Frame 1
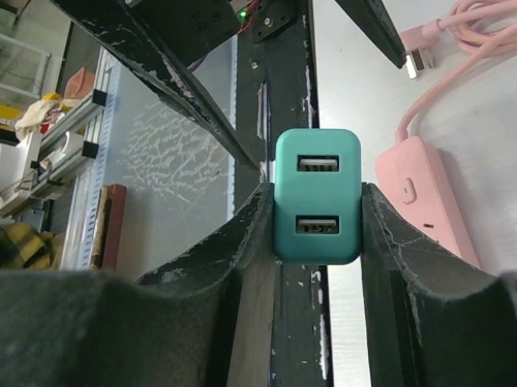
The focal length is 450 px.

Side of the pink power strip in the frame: right.
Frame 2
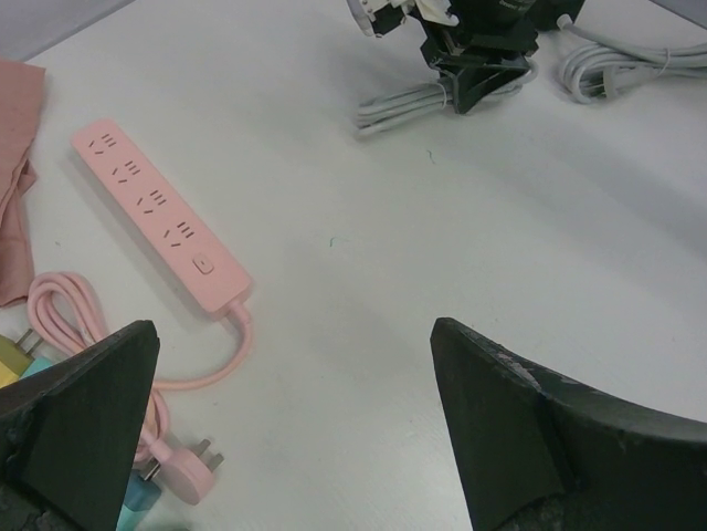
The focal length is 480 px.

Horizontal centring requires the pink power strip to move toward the right.
